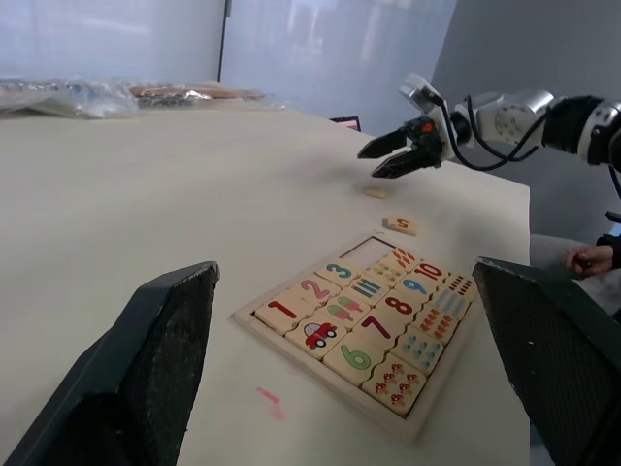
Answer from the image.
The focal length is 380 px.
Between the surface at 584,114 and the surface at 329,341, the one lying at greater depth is the surface at 584,114.
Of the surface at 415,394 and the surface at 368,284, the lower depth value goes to the surface at 415,394.
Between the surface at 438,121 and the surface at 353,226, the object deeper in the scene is the surface at 438,121.
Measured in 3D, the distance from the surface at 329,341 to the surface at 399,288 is 3.8in.
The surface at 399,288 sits 12.5in from the camera.
